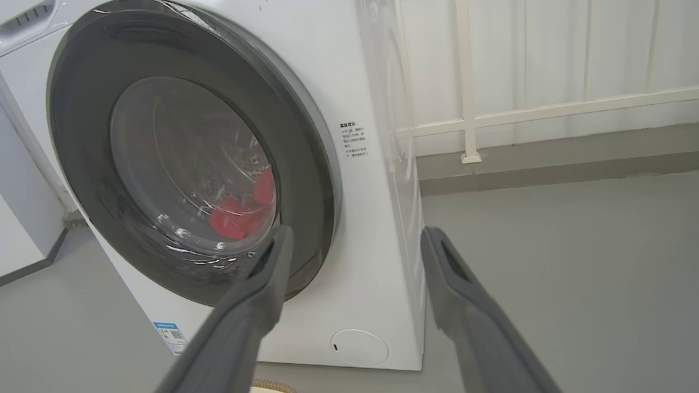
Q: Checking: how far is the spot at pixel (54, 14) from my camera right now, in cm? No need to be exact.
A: The camera is 40 cm from the spot at pixel (54, 14).
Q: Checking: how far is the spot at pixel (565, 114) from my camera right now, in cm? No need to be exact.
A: The camera is 107 cm from the spot at pixel (565, 114).
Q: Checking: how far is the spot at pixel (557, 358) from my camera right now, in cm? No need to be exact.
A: The camera is 56 cm from the spot at pixel (557, 358).
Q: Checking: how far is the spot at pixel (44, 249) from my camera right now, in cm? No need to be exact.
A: The camera is 152 cm from the spot at pixel (44, 249).
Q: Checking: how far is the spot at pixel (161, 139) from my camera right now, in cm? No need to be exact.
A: The camera is 55 cm from the spot at pixel (161, 139).
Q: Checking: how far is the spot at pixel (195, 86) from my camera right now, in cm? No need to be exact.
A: The camera is 48 cm from the spot at pixel (195, 86).
